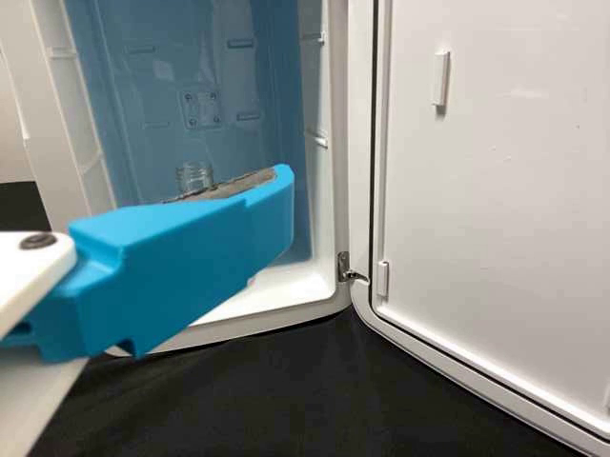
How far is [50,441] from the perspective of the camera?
33.6 centimetres

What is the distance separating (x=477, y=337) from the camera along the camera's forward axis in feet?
1.060

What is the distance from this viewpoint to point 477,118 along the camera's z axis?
0.276 meters

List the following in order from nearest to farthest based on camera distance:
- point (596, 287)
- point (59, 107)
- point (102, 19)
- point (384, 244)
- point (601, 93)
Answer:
point (601, 93) → point (596, 287) → point (59, 107) → point (384, 244) → point (102, 19)

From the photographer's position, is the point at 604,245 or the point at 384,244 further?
the point at 384,244

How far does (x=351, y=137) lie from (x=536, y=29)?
0.529 feet

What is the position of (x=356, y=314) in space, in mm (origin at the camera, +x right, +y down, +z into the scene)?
(60, 92, 445)

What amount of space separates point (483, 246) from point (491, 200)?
1.37 inches

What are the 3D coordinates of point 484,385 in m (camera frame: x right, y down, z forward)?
(0.141, 0.120, 0.322)

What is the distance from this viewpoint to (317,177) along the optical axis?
42.9cm

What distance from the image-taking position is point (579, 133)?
23.2cm

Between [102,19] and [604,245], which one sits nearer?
[604,245]

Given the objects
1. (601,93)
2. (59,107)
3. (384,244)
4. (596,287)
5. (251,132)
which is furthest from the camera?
(251,132)

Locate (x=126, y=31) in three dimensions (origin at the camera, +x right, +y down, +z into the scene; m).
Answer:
(-0.197, -0.223, 0.473)

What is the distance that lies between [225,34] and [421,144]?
31.1cm

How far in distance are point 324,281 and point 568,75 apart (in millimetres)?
297

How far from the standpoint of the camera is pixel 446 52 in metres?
0.280

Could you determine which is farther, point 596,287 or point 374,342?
point 374,342

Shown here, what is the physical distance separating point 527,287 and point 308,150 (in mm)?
251

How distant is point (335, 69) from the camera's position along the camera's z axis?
1.154 feet

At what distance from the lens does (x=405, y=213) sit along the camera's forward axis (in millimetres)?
347

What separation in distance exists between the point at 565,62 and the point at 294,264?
1.138 ft

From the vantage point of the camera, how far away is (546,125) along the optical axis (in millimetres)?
244
